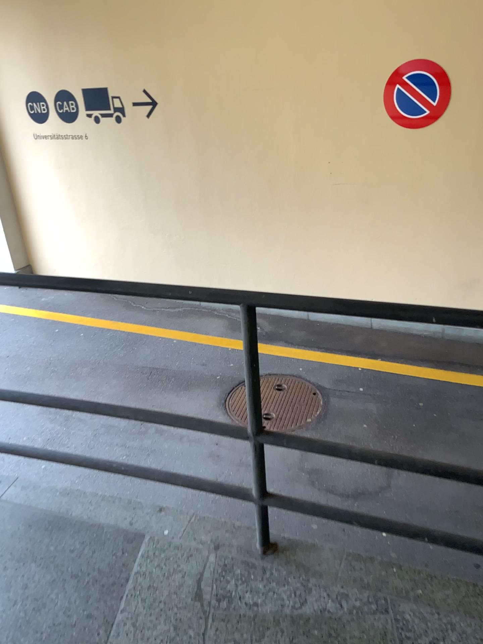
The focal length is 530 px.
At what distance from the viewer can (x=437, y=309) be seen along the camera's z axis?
1293mm

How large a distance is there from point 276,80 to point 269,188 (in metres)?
0.93

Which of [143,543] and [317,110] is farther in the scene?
[317,110]

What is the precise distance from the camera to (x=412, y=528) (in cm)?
150

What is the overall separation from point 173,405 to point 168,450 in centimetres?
74

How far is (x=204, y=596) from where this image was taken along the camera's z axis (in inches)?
64.2

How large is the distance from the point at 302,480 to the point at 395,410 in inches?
43.3

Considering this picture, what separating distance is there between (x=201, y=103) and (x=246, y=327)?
4.07 m

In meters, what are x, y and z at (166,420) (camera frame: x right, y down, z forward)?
(-0.23, 0.32, 1.62)

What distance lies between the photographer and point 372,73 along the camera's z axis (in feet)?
13.6

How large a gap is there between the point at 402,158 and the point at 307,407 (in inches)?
85.0

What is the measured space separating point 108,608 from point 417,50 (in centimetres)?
407

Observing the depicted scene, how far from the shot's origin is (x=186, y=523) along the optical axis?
191 cm

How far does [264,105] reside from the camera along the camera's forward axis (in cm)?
464

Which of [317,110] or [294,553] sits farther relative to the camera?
[317,110]

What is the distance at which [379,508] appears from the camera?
3041 millimetres

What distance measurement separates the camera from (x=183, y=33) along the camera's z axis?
15.3 feet

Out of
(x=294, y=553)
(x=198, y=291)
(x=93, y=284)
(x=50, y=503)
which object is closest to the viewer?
(x=198, y=291)

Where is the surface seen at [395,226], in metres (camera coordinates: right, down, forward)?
(1.34, -0.77, 4.59)

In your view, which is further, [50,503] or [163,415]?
[50,503]

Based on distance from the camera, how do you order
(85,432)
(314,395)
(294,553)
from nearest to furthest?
1. (294,553)
2. (85,432)
3. (314,395)

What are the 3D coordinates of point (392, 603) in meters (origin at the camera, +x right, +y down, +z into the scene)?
(0.45, 0.85, 1.57)

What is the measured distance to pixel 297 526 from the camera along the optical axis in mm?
2531
